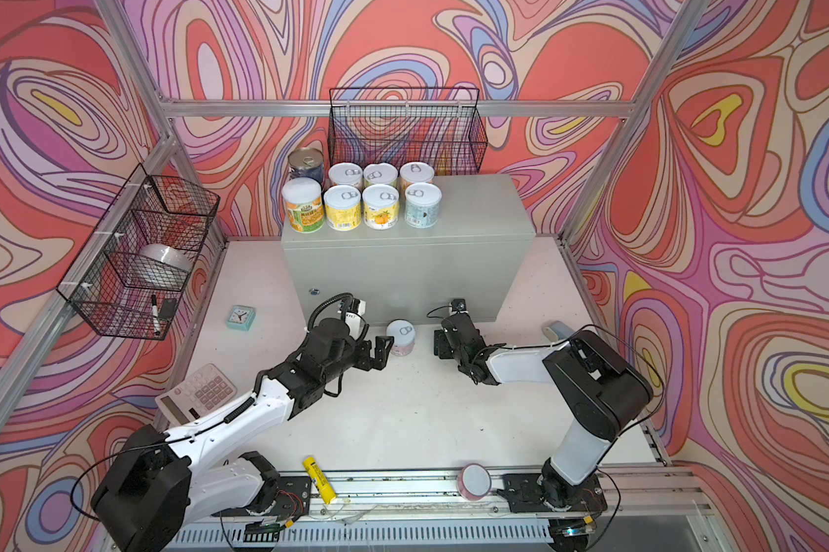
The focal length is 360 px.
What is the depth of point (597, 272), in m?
1.117
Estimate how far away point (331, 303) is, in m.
0.597
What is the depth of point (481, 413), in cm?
85.7
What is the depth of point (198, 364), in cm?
94.2
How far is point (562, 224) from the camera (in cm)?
125.6
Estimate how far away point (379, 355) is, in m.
0.729
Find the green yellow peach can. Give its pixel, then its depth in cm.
(305, 220), 72.8 cm
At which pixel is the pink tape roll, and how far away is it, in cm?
(474, 482), 72.6 cm
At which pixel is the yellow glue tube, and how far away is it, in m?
(316, 473), 0.758 m
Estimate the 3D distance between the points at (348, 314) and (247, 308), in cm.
43.5
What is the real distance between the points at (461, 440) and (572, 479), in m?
0.247
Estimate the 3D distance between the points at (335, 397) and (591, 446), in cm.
42.7
